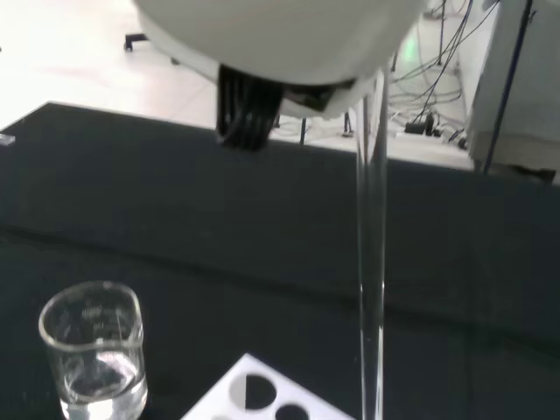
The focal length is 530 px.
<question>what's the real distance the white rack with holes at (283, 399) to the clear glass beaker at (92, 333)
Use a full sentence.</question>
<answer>The 3D distance between the white rack with holes at (283, 399) and the clear glass beaker at (92, 333) comes to 0.172 meters.</answer>
